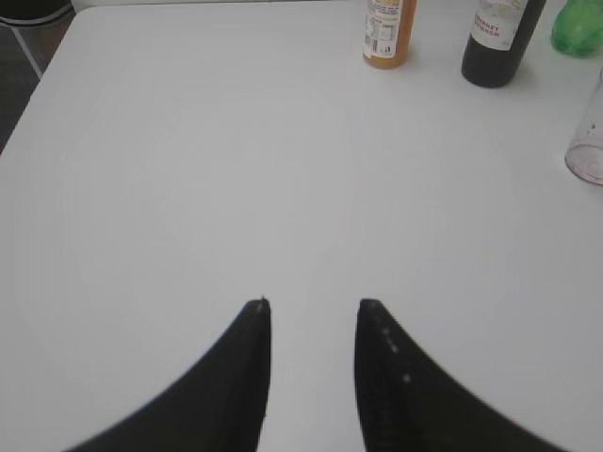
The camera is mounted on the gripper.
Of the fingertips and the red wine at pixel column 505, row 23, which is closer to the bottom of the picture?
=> The fingertips.
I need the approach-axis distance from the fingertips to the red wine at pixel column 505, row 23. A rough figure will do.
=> Approximately 39 cm.
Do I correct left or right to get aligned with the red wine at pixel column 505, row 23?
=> Right.
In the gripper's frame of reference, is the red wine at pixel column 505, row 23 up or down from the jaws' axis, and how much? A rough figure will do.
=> 9 cm up.
